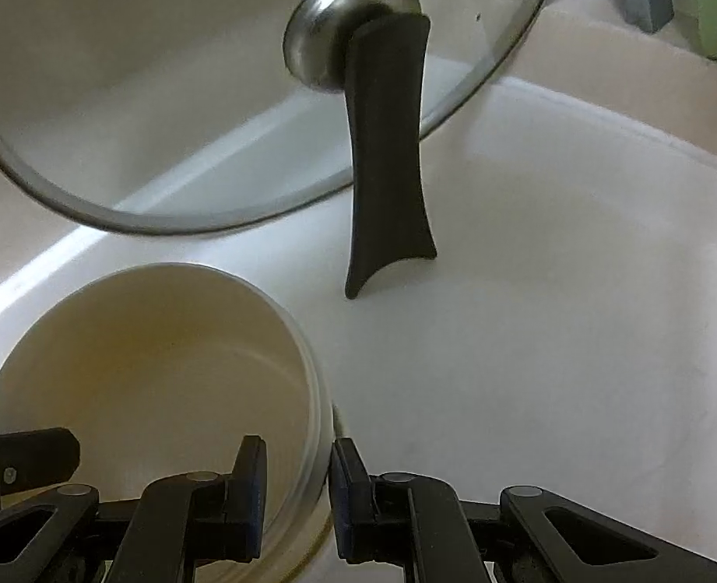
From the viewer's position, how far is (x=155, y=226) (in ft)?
1.099

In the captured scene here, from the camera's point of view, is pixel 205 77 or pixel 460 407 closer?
pixel 460 407

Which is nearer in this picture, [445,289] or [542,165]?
[445,289]

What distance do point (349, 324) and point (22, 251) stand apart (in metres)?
0.192

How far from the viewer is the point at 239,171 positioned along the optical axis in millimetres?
372

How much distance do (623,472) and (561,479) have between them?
0.104ft

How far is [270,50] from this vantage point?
35.9 cm

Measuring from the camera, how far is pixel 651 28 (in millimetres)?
312

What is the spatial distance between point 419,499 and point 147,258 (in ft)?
0.972

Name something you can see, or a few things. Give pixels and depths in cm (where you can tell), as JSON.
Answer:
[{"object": "black handle", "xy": [388, 148], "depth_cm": 27.3}, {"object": "glass pan lid", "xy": [220, 8]}]

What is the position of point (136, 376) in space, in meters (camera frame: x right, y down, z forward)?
(-0.075, 0.029, 0.186)

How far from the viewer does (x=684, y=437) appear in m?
0.253

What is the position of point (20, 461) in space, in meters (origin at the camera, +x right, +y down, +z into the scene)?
(-0.096, 0.049, 0.141)

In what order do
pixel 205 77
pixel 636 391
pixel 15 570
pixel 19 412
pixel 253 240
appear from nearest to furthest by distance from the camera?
pixel 15 570
pixel 19 412
pixel 636 391
pixel 205 77
pixel 253 240

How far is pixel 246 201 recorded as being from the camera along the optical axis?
1.239 ft

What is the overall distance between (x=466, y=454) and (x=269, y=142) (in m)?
0.241

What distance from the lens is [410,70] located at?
241 mm

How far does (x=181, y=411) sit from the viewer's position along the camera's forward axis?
0.181 meters
